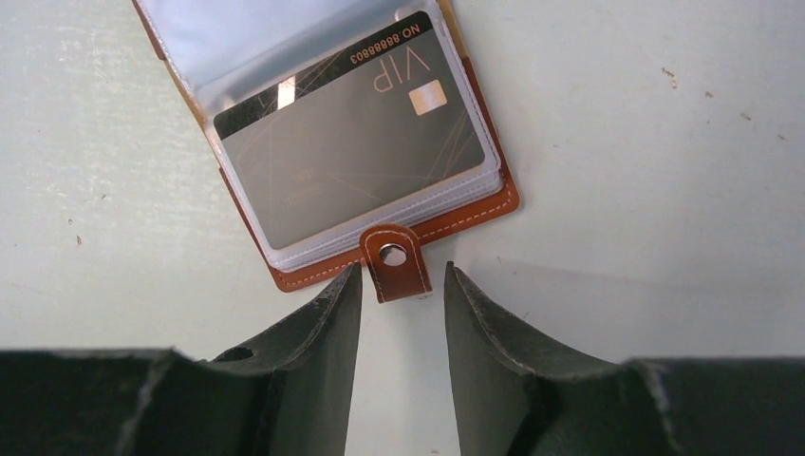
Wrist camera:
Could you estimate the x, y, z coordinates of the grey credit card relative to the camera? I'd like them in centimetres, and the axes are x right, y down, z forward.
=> -1.8, -3.2, 14.1
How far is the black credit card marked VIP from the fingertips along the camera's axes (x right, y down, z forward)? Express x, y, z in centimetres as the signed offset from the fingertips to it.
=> 0.1, -8.1, -1.7
